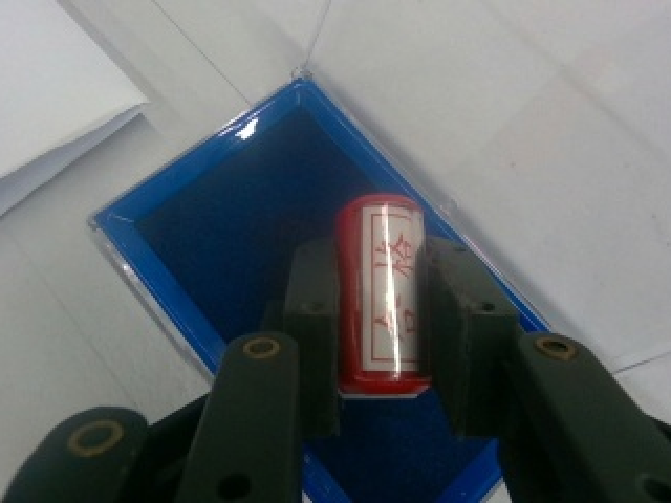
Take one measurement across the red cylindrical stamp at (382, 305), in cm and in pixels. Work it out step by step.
Actual size ≈ 4.0 cm
Edge pixels: (381, 195), (384, 394)
Size in the image = √((384 − 381)² + (394 − 195)²) = 199 px
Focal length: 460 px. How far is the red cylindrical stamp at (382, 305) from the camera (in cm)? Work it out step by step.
Depth = focal length × actual size / size in the image = 460 × 4.0 / 199 = 9.2 cm
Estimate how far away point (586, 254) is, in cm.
16.4
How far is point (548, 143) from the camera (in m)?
0.176
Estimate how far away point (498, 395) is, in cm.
7.5
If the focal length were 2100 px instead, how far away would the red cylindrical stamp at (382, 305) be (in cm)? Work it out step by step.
Depth = focal length × actual size / size in the image = 2100 × 4.0 / 199 = 42.2 cm
